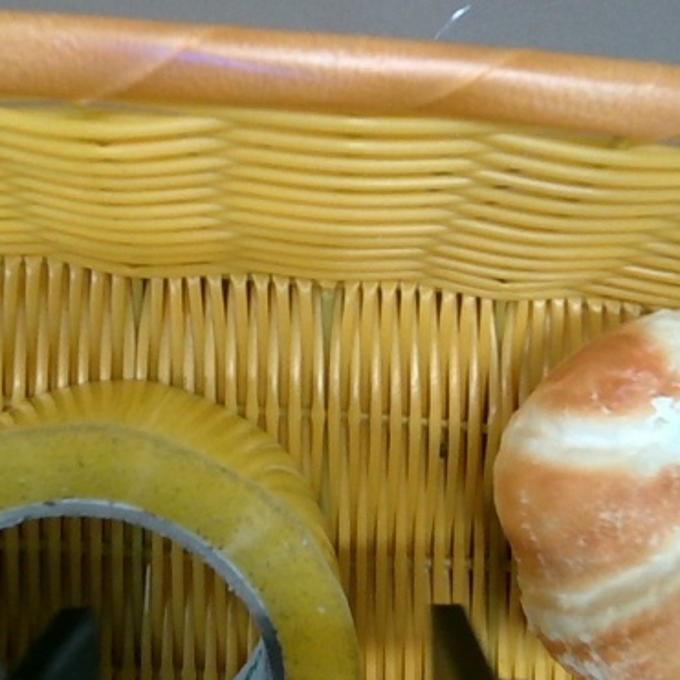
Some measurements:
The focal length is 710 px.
If the fingertips moved straight toward the croissant at (x=673, y=514) and could travel 4.6 cm, would they fall short of it?
Yes.
Which vertical direction in the frame gets the croissant at (x=673, y=514) over to the yellow tray at (x=270, y=202)?
up
Horizontally, relative to the croissant at (x=673, y=514), is the yellow tray at (x=270, y=202) left or right in the picture?
left
